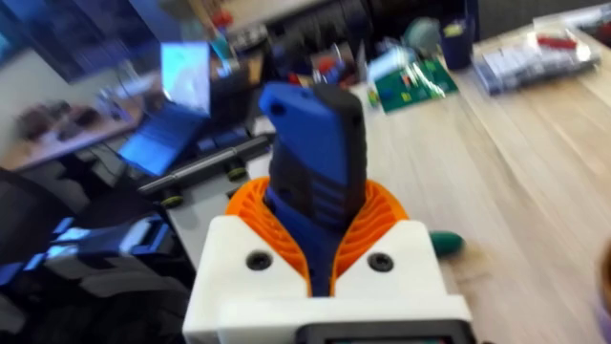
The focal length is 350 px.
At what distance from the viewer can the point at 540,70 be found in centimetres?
87.7

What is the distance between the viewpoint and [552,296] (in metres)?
0.570

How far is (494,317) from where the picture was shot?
573mm
